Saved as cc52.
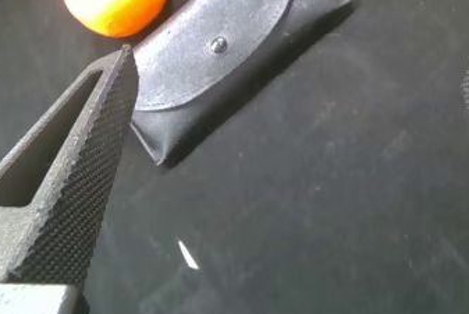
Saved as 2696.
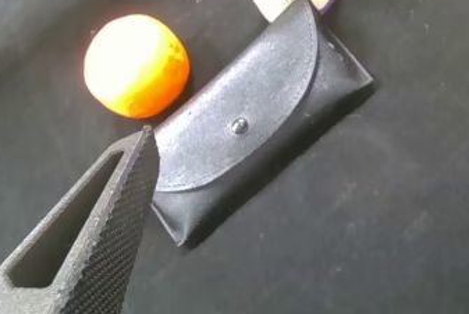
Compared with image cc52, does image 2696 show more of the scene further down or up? Up
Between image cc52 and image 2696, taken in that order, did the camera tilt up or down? Up
